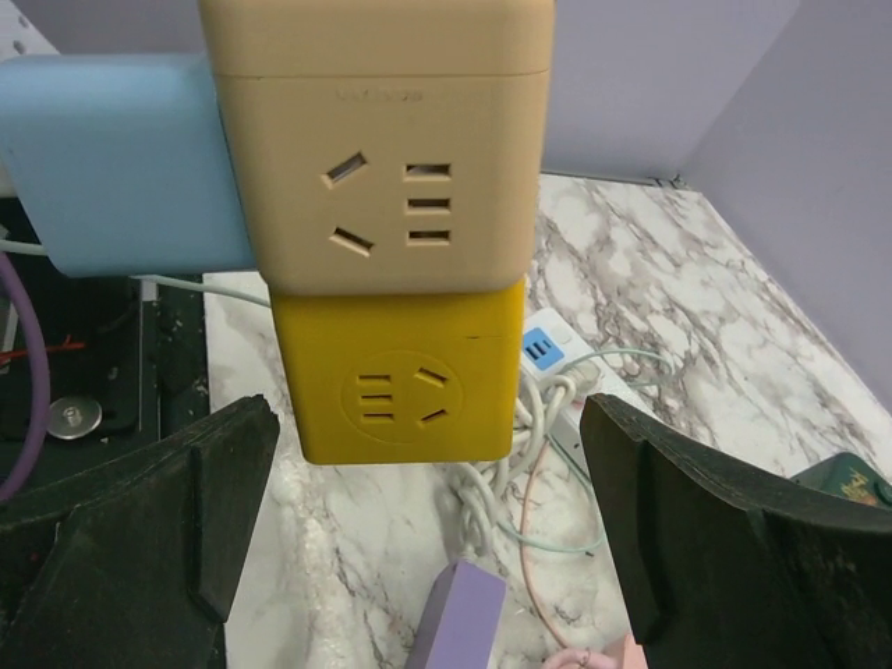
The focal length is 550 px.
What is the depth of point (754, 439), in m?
0.522
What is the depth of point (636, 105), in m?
0.752
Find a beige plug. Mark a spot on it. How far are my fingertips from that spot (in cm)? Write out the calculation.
Where the fingertips would meet: at (427, 410), depth: about 14.9 cm
Beige plug: at (385, 119), depth: about 8.8 cm
Forward = object depth - fingertip depth = 8.8 - 14.9 = -6.1 cm
Right of the fingertips: about -0.4 cm
Down from the fingertips: about -5.5 cm
Total distance = sqrt(forward^2 + right^2 + down^2) = sqrt((-6.1)^2 + (-0.4)^2 + (-5.5)^2) = 8.2 cm
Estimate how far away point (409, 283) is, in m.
0.107
